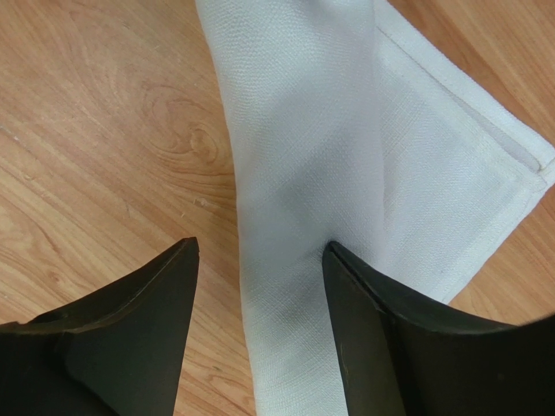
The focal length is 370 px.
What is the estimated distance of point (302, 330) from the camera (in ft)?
0.53

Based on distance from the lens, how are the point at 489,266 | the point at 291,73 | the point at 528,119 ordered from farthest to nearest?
the point at 489,266, the point at 528,119, the point at 291,73

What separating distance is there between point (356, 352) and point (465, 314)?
34 mm

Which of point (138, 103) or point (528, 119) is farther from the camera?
point (528, 119)

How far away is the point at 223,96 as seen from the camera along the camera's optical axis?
0.458 feet

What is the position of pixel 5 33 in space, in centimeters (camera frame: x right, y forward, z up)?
(-10.4, 13.7, 6.7)

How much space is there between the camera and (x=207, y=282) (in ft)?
0.58

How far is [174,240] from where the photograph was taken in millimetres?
169

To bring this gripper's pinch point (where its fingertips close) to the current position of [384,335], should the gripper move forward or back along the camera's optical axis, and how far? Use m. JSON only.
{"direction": "back", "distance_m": 0.071}

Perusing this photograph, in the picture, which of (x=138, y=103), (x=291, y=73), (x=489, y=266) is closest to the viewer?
(x=291, y=73)

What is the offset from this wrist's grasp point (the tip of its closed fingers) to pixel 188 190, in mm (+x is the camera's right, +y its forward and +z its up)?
(-33, 13, 24)

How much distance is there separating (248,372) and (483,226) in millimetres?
140

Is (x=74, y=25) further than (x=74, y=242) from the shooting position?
No

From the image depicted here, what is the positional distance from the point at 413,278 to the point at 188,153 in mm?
125

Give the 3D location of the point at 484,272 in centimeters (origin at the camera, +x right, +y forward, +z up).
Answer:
(10.6, 19.4, -3.3)

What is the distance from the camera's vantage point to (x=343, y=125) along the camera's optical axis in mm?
137

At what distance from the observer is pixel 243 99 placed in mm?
132

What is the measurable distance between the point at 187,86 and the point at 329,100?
2.33 inches

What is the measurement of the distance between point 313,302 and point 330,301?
16 mm

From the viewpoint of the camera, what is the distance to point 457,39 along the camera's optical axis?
159 mm

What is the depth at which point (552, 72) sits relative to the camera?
168mm

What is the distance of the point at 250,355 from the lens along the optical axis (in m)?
0.17

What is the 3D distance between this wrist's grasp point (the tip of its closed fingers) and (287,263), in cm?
1.3

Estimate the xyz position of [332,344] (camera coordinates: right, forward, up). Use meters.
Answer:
(0.024, 0.164, -0.060)

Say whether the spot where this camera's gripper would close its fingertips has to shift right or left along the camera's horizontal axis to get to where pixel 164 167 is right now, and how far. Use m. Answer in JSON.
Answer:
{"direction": "left", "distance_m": 0.042}

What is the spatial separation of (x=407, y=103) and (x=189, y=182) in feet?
0.33
